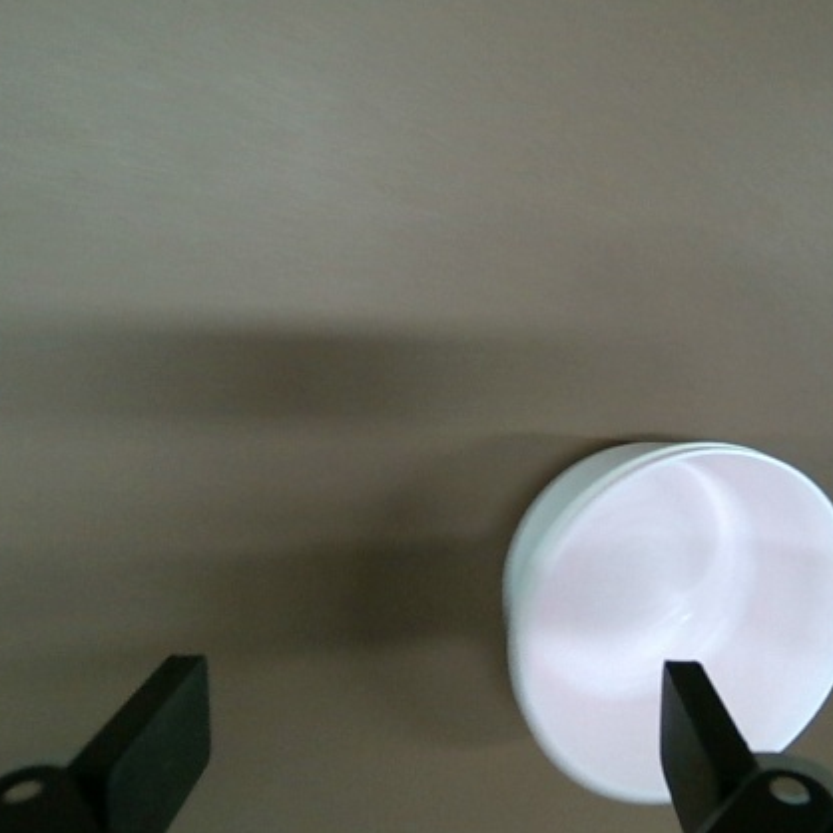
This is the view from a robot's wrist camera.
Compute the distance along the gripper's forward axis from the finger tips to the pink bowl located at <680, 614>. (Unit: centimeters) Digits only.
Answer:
13.2
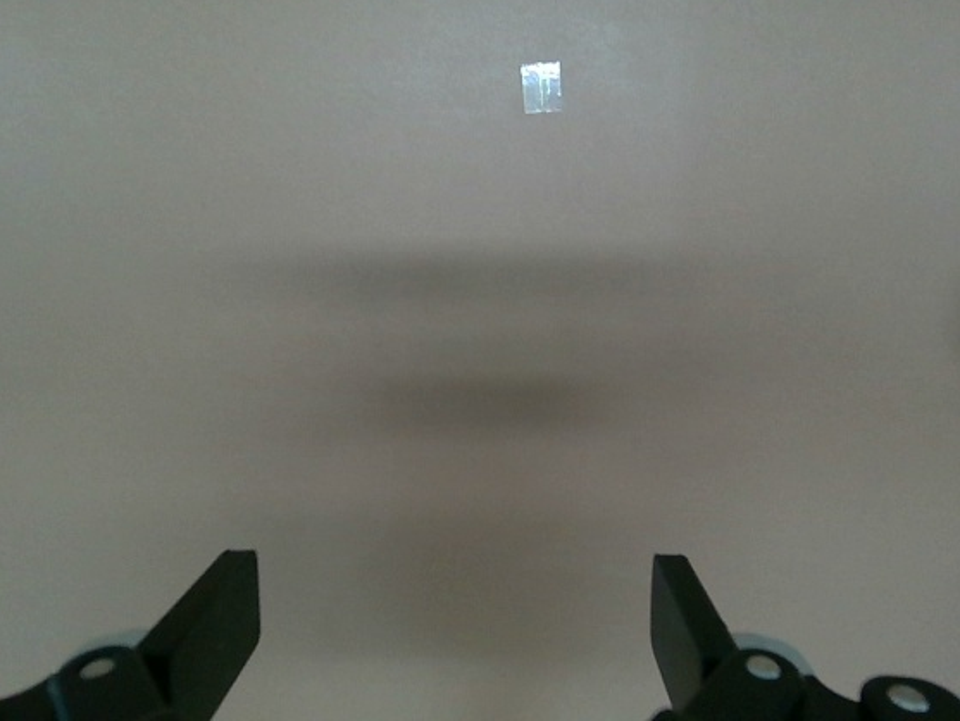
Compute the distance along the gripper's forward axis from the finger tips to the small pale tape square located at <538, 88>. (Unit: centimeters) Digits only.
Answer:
27.1
